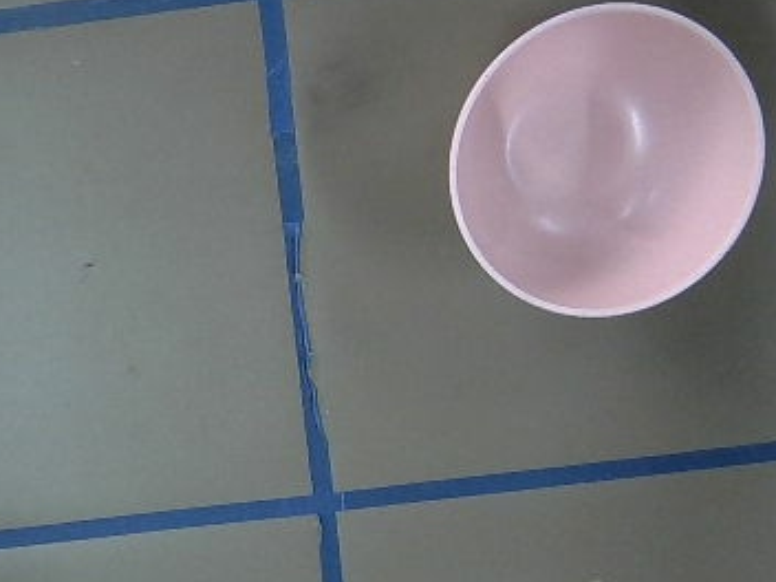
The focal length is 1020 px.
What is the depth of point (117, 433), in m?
0.475
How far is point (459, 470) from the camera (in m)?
0.480
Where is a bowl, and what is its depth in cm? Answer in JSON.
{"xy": [607, 155], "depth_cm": 43.5}
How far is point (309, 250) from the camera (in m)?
0.452
